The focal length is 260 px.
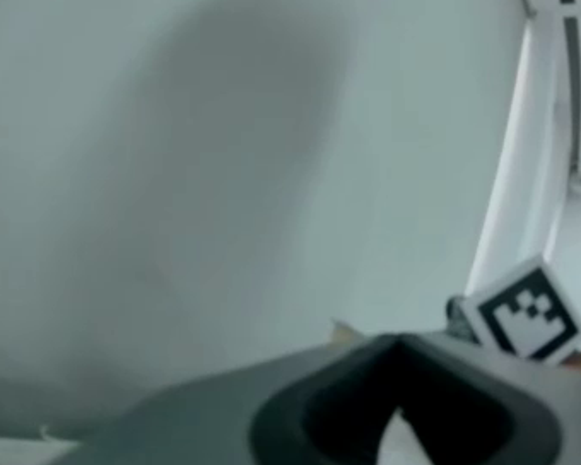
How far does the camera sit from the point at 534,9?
26.44 inches

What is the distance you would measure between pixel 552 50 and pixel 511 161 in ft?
2.380

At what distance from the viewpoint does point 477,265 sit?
0.897 meters

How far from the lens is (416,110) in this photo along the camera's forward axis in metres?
0.463

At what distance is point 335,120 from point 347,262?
0.248m

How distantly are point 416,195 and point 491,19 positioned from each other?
0.796 m

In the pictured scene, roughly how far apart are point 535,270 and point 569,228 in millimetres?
4354

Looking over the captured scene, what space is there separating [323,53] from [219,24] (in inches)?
5.99

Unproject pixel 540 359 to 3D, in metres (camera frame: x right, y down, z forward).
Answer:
(0.133, 0.081, 0.094)

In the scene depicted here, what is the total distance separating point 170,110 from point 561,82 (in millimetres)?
2397

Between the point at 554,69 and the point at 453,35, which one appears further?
the point at 554,69

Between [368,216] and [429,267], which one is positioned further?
[429,267]

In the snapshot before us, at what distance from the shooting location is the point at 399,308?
60.0cm

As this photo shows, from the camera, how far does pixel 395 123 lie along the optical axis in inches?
17.38

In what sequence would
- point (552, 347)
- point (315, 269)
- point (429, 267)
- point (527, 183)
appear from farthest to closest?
point (527, 183), point (429, 267), point (315, 269), point (552, 347)

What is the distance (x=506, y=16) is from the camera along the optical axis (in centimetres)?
60.6

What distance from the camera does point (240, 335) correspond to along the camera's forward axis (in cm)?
38.2

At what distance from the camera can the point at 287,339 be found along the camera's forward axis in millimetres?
430

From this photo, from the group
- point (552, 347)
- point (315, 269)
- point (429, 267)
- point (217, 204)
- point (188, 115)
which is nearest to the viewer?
point (552, 347)

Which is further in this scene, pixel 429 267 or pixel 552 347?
pixel 429 267

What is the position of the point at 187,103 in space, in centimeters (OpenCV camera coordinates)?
(-12.1, -13.5, 27.7)

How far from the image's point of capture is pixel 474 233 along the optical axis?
810 millimetres

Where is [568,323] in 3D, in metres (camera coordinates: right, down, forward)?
(0.155, 0.062, 0.090)
